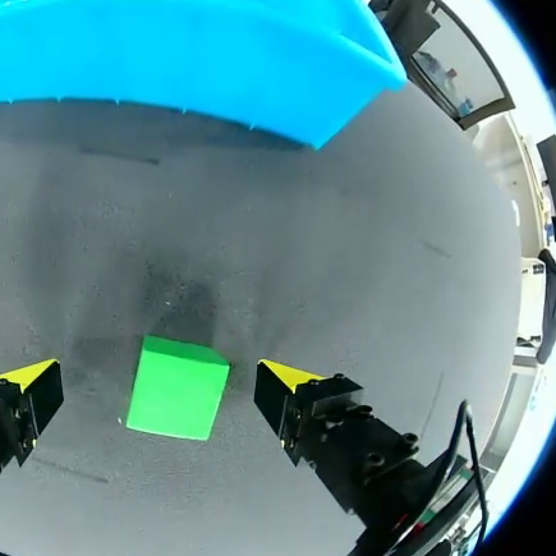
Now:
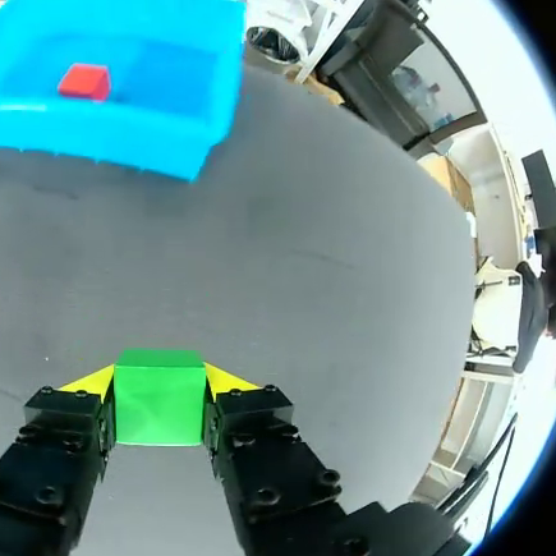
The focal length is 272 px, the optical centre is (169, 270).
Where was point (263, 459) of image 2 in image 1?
on the gripper
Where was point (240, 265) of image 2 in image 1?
[377, 261]
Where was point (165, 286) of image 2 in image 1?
[300, 296]
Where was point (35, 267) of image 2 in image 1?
[92, 275]
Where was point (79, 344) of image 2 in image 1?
hidden
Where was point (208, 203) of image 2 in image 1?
[337, 179]
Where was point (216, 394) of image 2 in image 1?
on the gripper
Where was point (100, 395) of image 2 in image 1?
on the gripper
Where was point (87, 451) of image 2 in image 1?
on the gripper
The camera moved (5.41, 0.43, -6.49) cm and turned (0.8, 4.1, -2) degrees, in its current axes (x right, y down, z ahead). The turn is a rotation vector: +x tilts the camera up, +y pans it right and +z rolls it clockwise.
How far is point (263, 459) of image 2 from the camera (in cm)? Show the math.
Match in image 1: it moves with the camera, so can't triangulate
Estimated depth ≈ 5.8 cm
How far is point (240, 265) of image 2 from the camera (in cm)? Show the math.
Match in image 1: (377, 261)
Lens distortion: too large to triangulate
Estimated depth ≈ 18.8 cm
